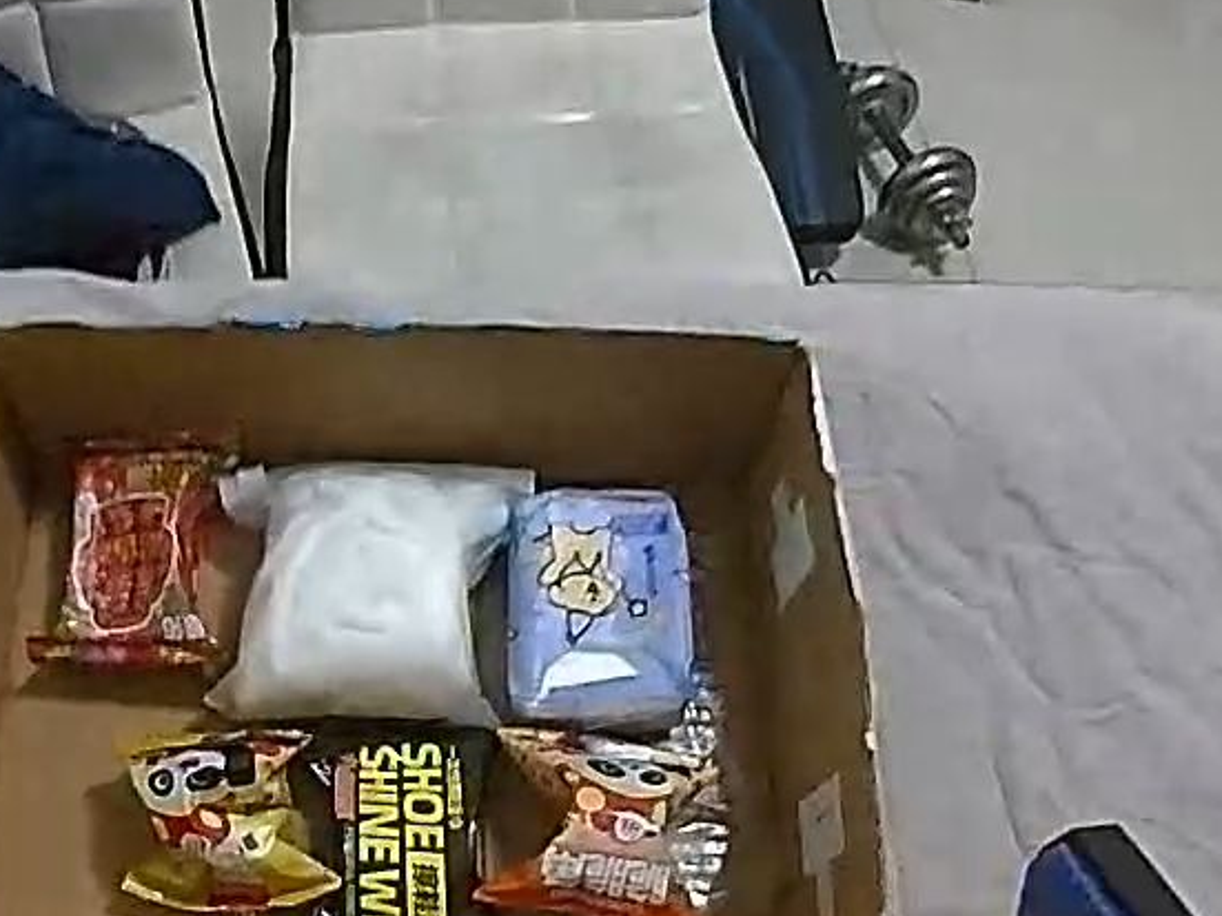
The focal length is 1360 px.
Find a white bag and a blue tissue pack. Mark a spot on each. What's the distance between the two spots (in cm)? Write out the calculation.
White bag: pixel (373, 544), depth: about 51.8 cm
Blue tissue pack: pixel (595, 584), depth: about 53.7 cm
Difference across the image: about 8.8 cm
Depth difference = 53.7 - 51.8 = 1.9 cm
Distance = sqrt(difference across the image^2 + depth difference^2) = sqrt(8.8^2 + 1.9^2) = 9.0 cm
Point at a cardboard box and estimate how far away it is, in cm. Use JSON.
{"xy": [3, 784], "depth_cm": 50.7}
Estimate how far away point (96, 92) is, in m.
1.10
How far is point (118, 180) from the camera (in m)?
1.02
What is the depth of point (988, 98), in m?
1.83
